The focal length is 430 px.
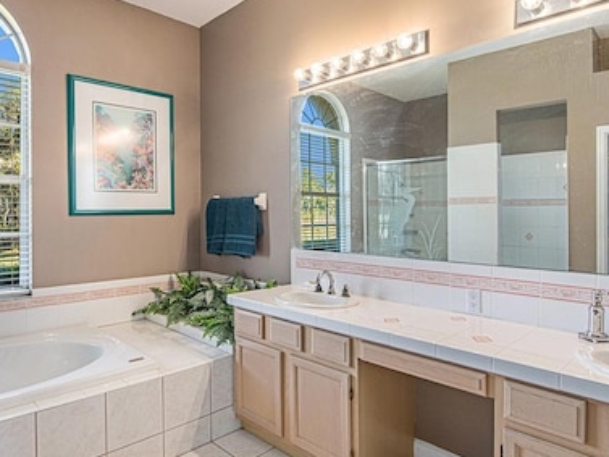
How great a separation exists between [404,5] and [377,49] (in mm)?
254

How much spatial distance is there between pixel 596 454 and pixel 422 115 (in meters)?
1.57

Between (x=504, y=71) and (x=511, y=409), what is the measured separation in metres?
1.40

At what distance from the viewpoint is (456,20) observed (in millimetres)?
2090

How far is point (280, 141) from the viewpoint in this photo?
2.98m

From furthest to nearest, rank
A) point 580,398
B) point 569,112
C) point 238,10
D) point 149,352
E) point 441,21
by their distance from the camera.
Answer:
point 238,10, point 149,352, point 441,21, point 569,112, point 580,398

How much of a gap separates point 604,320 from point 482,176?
0.74 metres

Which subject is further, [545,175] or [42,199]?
[42,199]

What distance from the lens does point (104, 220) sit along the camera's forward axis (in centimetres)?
315

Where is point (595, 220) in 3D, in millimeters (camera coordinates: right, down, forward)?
(1127, -38, 1745)

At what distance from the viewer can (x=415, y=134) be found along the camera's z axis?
228 centimetres

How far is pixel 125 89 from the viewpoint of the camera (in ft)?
10.4

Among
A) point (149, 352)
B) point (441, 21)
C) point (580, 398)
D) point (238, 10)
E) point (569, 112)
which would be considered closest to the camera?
point (580, 398)

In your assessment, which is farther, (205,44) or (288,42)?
(205,44)

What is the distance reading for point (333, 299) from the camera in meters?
2.47

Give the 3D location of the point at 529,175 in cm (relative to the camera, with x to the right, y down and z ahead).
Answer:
(96, -24, 190)

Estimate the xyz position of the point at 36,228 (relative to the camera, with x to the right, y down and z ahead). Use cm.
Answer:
(-183, -1, 282)

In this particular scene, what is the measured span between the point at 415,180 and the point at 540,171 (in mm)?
594

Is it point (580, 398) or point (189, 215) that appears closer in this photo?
point (580, 398)

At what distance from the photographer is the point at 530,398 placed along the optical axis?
143cm

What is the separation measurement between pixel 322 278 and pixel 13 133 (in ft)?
7.43

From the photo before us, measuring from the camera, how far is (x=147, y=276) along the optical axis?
3394 mm

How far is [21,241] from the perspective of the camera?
281 cm
